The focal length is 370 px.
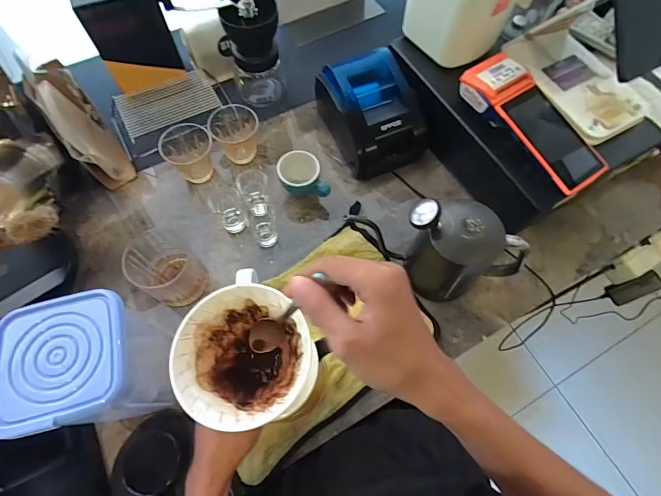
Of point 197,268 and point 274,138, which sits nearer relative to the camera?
point 197,268

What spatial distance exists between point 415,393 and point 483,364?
60.62 inches

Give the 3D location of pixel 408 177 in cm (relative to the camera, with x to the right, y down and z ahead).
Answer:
(13.0, -11.8, 62.0)

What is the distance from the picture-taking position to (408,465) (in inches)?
14.63

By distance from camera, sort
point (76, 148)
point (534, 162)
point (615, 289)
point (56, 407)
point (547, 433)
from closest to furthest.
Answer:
point (56, 407) < point (534, 162) < point (76, 148) < point (615, 289) < point (547, 433)

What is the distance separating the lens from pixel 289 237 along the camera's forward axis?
58.8 centimetres

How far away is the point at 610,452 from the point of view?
178.8 cm

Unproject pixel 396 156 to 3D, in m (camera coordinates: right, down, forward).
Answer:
(0.107, -0.148, 0.602)

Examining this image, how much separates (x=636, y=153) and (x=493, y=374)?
1.276m

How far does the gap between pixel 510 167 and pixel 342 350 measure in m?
0.411

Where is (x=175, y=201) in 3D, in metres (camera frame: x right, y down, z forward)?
(-0.258, -0.078, 0.620)

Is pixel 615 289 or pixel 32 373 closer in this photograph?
pixel 32 373

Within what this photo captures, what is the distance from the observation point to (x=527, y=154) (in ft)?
1.634

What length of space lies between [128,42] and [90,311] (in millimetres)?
479

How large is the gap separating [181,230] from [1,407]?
334mm

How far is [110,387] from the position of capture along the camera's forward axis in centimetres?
30.5

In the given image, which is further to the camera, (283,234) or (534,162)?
(283,234)

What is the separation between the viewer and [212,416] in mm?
288

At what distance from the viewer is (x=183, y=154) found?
583mm

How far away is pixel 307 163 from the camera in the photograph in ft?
1.938

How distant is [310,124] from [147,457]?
1.839ft

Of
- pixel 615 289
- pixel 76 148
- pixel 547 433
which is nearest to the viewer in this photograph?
pixel 76 148

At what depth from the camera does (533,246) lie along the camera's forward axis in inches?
22.41
